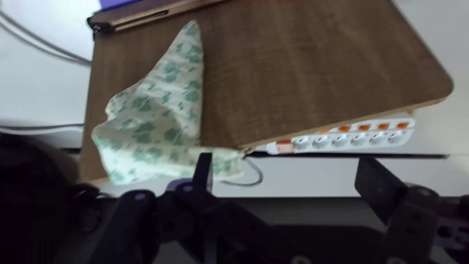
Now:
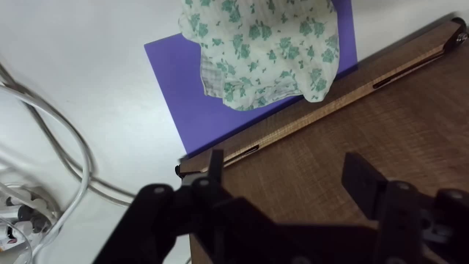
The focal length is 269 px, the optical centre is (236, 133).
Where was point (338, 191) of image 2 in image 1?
[219, 54]
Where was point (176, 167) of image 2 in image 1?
[88, 18]
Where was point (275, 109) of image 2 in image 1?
out of view
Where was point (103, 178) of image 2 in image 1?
[7, 12]
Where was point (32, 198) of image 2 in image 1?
out of view
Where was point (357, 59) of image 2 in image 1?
out of view
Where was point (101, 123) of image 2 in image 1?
out of view
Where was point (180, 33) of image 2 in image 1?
out of view
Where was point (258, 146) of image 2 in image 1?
[167, 11]
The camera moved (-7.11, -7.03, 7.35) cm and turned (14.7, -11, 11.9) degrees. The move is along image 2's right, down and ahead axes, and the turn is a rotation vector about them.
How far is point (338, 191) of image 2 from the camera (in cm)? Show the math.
Same point in image 1: (219, 54)
Lens distortion: small
Without the rotation = (219, 54) rotated by (-14.7, 11, -11.9) degrees = (262, 124)
Shift in x = 262 − 338 = -76 px
Pixels from centre = 262 − 236 = 26 px
Depth = (focal length × move right − pixels from centre × move ahead) / shift = (269 × (-7.11) − 26 × 7.35) / (-76) = (-1912.59 − 191.1) / (-76) = -2103.69 / (-76) = 27.7 cm
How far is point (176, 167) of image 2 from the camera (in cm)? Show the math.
Same point in image 1: (88, 18)
Lens distortion: small
Without the rotation = (88, 18) rotated by (-14.7, 11, -11.9) degrees = (145, 122)
Shift in y = 122 − 167 = -45 px
Pixels from centre = 122 − 133 = -11 px
Depth = (focal length × move down − pixels from centre × move ahead) / shift = (269 × (-7.03) − (-11) × 7.35) / (-45) = (-1891.07 − (-80.85)) / (-45) = -1810.22 / (-45) = 40.2 cm
